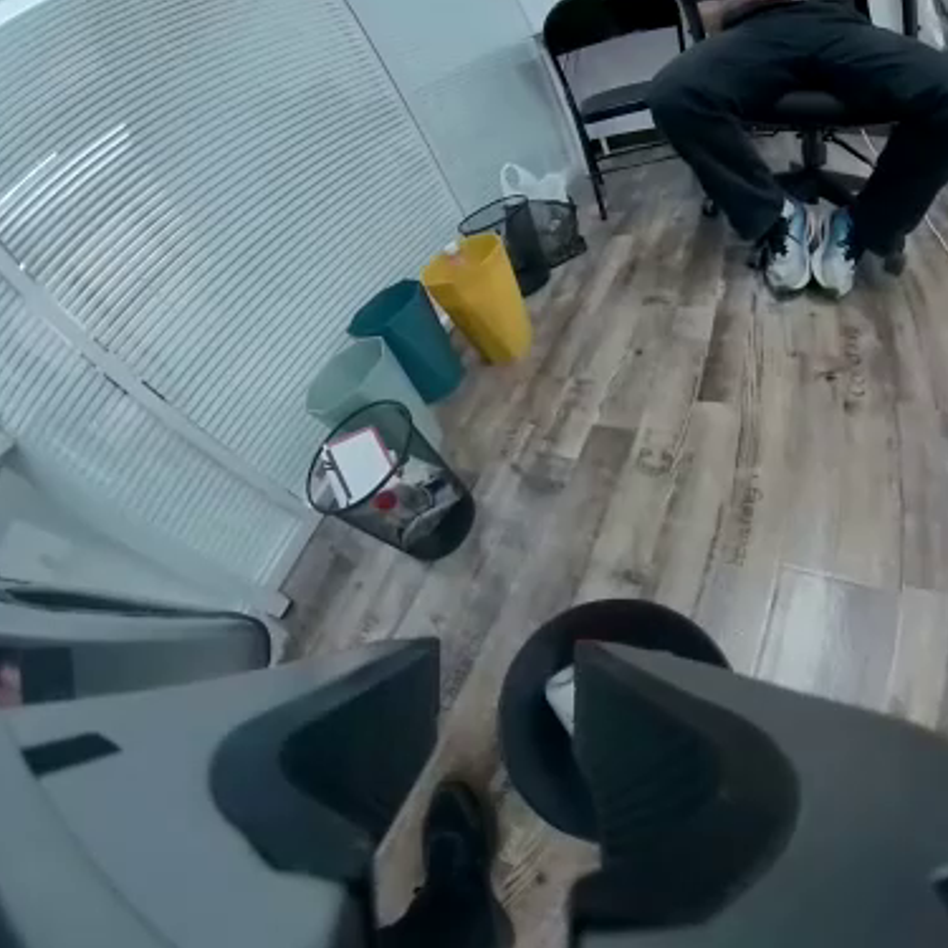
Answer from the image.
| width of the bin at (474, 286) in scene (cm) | 16.8 |
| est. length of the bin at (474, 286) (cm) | 30.8 |
